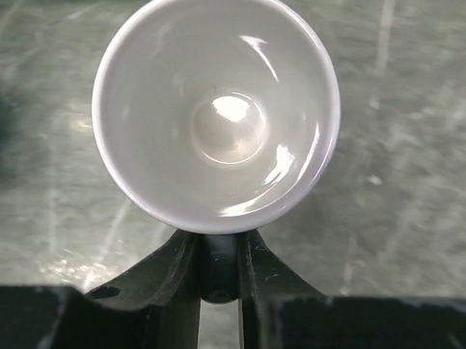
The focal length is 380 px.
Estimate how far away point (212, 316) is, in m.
0.270
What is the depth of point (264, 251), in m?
0.105
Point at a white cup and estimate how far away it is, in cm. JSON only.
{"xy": [216, 100], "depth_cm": 13.3}
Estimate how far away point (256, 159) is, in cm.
13.5
